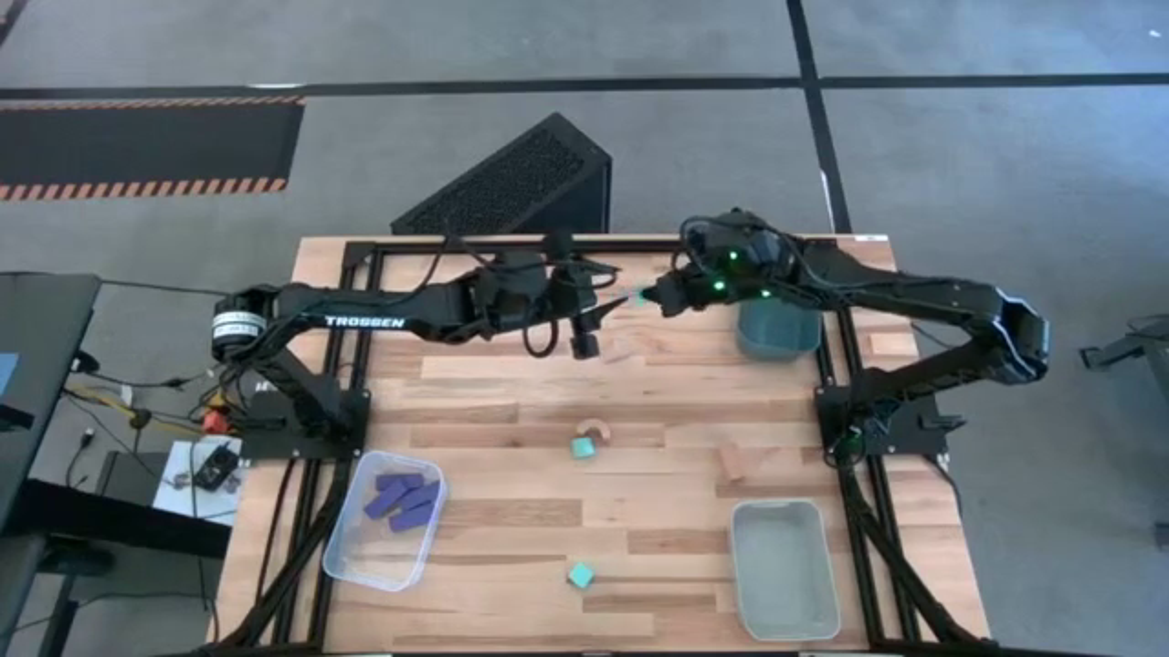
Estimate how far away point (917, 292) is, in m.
0.670
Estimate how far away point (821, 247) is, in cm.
71.5
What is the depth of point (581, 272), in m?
0.750
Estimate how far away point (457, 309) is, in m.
0.737
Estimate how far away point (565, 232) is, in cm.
79.7
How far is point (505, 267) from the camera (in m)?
0.699
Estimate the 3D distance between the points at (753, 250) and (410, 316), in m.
0.426
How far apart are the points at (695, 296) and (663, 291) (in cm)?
7.1
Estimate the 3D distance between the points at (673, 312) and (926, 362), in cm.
37.0
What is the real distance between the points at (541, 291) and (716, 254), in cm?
24.6
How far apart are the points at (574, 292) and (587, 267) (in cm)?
7.9
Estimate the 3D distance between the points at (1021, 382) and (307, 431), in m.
0.991
